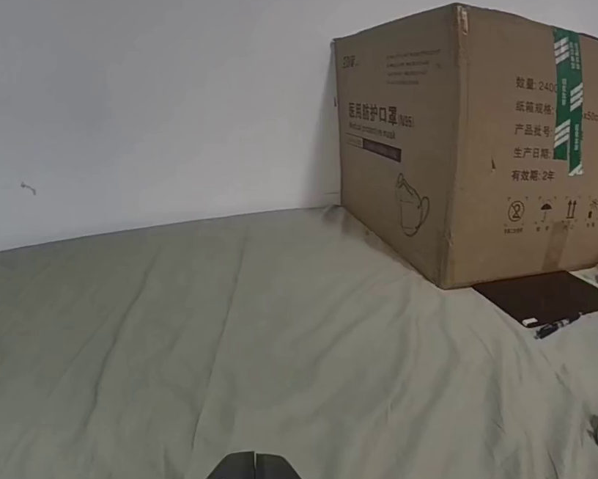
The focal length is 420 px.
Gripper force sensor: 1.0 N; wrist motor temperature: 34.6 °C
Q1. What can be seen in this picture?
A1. A brown cardboard box with Chinese printing and green tape sits on a wrinkled greyish-green cloth against a pale wall, with a dark flat item beside it and the tip of a black gripper at the bottom edge.

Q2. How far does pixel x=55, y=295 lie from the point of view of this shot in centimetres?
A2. Approx. 74.2 cm.

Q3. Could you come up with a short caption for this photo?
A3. A big cardboard carton rests on a wrinkled cloth beside a plain wall.

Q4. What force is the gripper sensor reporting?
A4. The gripper force sensor reads 1.0 N.

